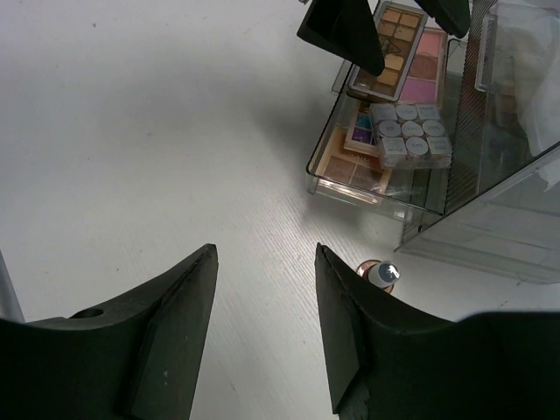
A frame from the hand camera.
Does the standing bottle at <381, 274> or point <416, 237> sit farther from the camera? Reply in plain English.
Depth comparison of the standing bottle at <381, 274> and point <416, 237>: the farther is point <416, 237>.
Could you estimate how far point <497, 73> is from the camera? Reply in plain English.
The scene depth at point <497, 73> is 247 mm.
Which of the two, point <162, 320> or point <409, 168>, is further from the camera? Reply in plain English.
Out of point <162, 320> and point <409, 168>, the one further from the camera is point <409, 168>.
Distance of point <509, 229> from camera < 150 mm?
no
